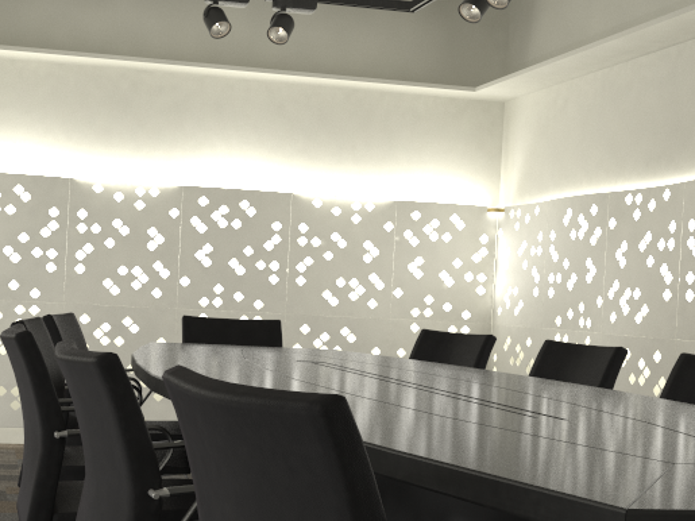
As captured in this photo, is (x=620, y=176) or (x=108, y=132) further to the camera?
(x=108, y=132)

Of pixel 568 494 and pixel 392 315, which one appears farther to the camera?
pixel 392 315

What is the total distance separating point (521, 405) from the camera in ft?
8.22

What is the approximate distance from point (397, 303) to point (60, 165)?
198 centimetres

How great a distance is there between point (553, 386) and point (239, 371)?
0.82 metres

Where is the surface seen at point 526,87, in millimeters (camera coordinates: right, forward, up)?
(937, 6507, 912)

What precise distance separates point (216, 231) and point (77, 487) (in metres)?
3.66

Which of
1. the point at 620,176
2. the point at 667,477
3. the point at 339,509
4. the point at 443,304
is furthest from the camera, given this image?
the point at 443,304

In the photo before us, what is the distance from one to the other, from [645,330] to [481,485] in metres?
3.98

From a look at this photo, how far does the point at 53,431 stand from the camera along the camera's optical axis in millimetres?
2464

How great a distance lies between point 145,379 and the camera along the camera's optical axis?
292 centimetres

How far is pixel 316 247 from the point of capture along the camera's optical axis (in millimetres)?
6509

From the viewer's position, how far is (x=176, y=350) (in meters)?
3.94

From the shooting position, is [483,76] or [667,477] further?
[483,76]

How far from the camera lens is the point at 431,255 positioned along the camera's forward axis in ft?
22.0

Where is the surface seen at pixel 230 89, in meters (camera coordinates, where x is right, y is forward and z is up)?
(-0.64, 6.52, 0.93)

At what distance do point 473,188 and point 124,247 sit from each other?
2.04 m

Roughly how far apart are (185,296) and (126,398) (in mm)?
4501

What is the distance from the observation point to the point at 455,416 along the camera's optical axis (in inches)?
85.5

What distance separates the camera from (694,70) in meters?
5.24

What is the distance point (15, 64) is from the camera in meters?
6.17

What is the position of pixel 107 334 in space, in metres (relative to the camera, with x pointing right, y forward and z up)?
(-1.25, 6.14, -0.38)

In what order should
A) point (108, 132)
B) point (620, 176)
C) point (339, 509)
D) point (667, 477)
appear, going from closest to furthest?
point (339, 509) < point (667, 477) < point (620, 176) < point (108, 132)
